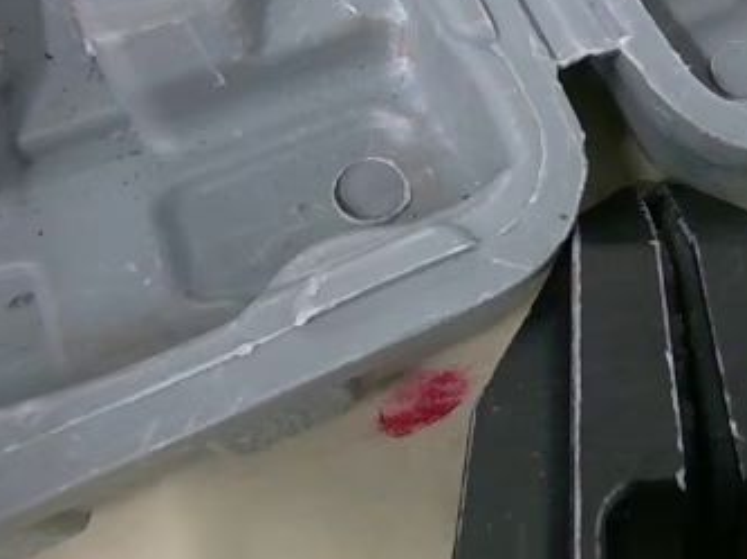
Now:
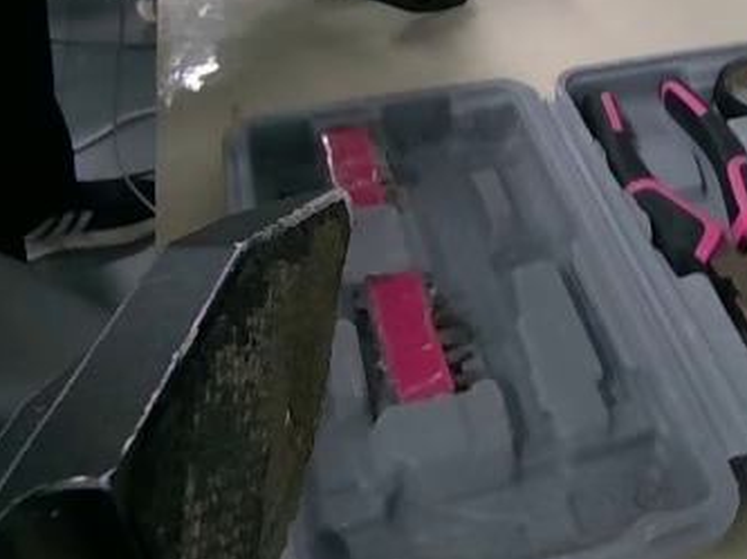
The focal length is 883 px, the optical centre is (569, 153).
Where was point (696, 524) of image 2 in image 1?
[463, 252]
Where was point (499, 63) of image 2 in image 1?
out of view
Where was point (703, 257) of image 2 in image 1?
out of view
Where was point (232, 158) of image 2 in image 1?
out of view
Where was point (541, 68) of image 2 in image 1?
out of view
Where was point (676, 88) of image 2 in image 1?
out of view
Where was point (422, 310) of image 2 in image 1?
out of view
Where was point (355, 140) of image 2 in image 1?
out of view
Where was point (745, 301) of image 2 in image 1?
out of view
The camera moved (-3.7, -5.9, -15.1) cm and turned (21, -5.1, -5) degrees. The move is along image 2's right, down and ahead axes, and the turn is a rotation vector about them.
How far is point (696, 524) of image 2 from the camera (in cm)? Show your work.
Match in image 1: (463, 252)
Lens distortion: small
With the camera's turn undone = (463, 252) rotated by (-21, 5.1, 5) degrees = (511, 600)
Shift in x = 511 - 696 = -185 px
Pixels from centre = 511 - 569 = -58 px
Depth = (focal length * move right - pixels from centre * move ahead) / shift = (883 * (-3.7) - (-58) * (-15.1)) / (-185) = (-3267.1 - 875.8) / (-185) = -4142.9 / (-185) = 22.4 cm
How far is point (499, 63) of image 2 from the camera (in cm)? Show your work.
Match in image 1: out of view, so can't triangulate
Depth ≈ 40.2 cm
